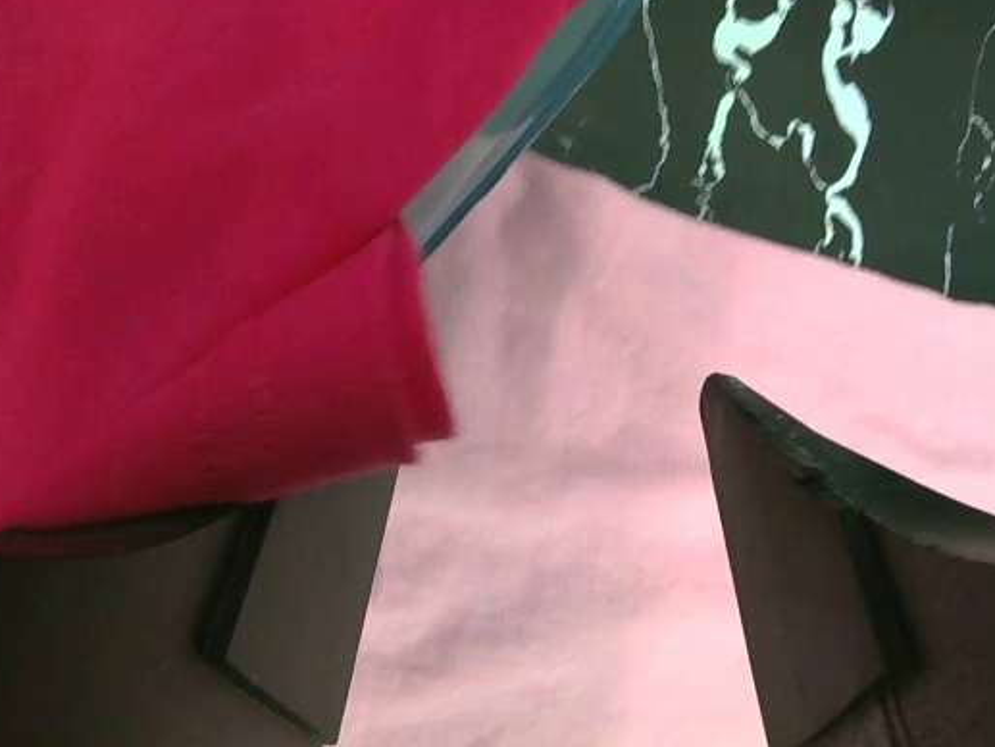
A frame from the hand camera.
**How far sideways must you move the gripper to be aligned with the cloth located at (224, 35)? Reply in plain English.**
My estimate is 6.5 centimetres to the left.

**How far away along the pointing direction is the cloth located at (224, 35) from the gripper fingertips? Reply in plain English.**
5.1 centimetres in the pointing direction.

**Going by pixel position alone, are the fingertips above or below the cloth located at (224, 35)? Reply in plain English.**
The fingertips appear below the cloth located at (224, 35) in the photo.

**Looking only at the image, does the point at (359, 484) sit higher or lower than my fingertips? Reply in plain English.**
In the image, the point at (359, 484) appears lower than the fingertips.

